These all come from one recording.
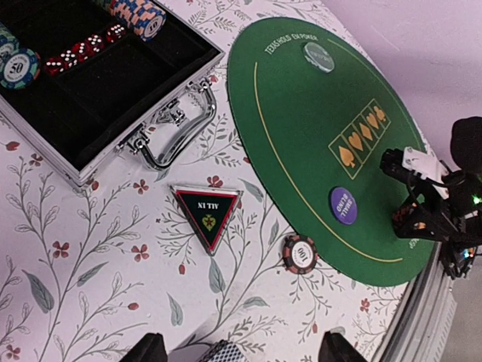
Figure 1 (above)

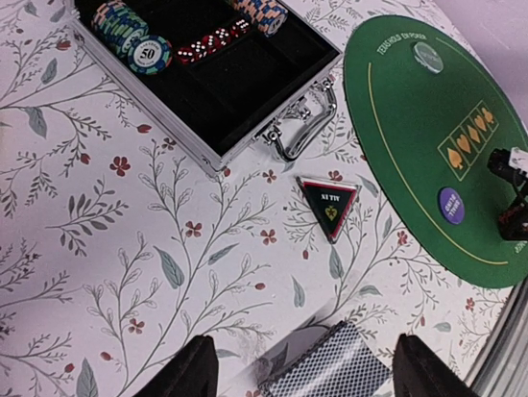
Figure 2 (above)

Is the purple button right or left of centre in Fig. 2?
Right.
